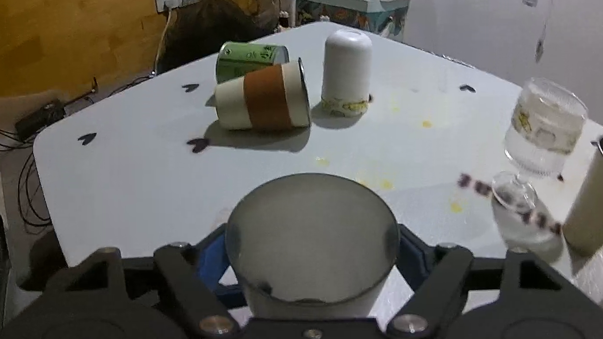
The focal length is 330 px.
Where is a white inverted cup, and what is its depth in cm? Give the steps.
Position in the image: (348, 72)
Edge pixels: (344, 117), (349, 31)
Apparent span = √((349 - 344)² + (117 - 31)²) = 86 px
Real span ≈ 10.9 cm
Distance from the camera = focal length × real span / apparent span = 330 × 10.9 / 86 = 41.8 cm
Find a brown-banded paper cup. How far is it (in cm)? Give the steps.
Position in the image: (265, 103)
Edge pixels: (255, 70), (266, 131)
Apparent span = √((266 - 255)² + (131 - 70)²) = 62 px
Real span ≈ 7.0 cm
Distance from the camera = focal length × real span / apparent span = 330 × 7.0 / 62 = 37.3 cm
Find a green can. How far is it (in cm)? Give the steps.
Position in the image: (248, 59)
Edge pixels: (215, 65), (279, 45)
Apparent span = √((279 - 215)² + (65 - 45)²) = 67 px
Real span ≈ 9.0 cm
Distance from the camera = focal length × real span / apparent span = 330 × 9.0 / 67 = 44.3 cm
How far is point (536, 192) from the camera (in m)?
0.312
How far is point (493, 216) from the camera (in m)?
0.287
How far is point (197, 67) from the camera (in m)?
0.541
